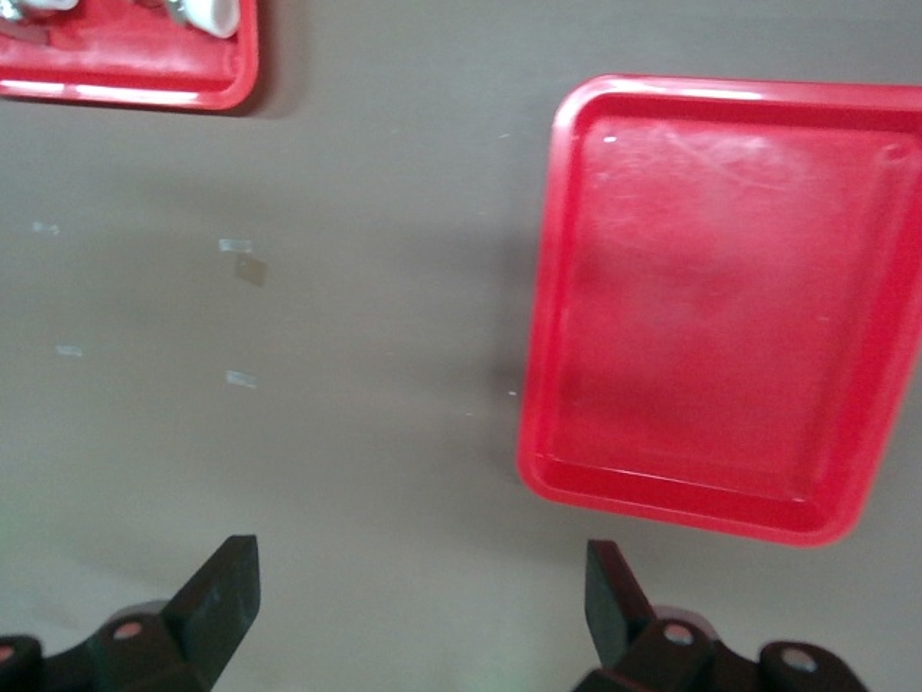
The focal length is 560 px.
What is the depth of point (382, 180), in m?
0.46
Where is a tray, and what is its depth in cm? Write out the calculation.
Position in the image: (728, 323)
Edge pixels: (705, 526), (752, 82)
Span in the image = √((752 − 705)² + (526 − 82)²) = 446 px
True span ≈ 33.0 cm
Distance from the camera = focal length × true span ÷ span in the image = 560 × 33.0 ÷ 446 = 41.4 cm
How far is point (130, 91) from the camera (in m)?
0.45
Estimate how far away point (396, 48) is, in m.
0.42
